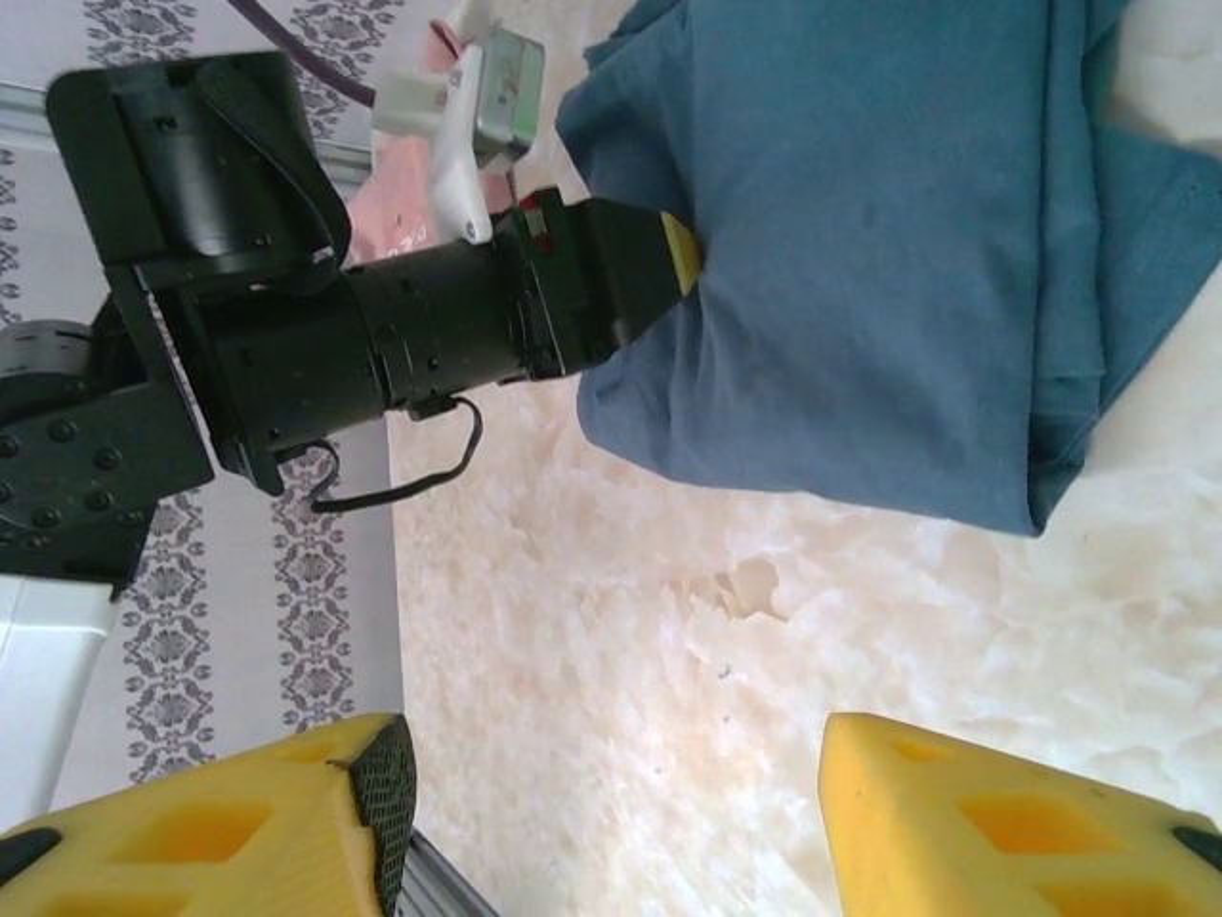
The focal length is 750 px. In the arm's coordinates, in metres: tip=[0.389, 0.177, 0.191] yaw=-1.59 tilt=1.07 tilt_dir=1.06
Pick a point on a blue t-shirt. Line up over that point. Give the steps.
Blue t-shirt: at (898, 249)
Going straight down, the gripper lands at: (1210, 595)
Gap right in the image: about -0.071 m
Gap up in the image: about 0.098 m
Image right, in the arm's axes = (cos(yaw), sin(yaw)) = (cos(-1.59), sin(-1.59)) = (-0.019, -1.000)
Image up, in the arm's axes = (-sin(yaw), cos(yaw)) = (1.000, -0.019)
Move = gap right * image right + gap up * image up = -0.071 * (-0.019, -1.000) + 0.098 * (1.000, -0.019) = (0.099, 0.069) m
New position = tip + move = (0.389, 0.177) + (0.099, 0.069) = (0.488, 0.246) m
Length of the move = sqrt(0.099^2 + 0.069^2) = 0.121 m
Lined up already (within 0.02 m)? 0.121 >= 0.02, so no
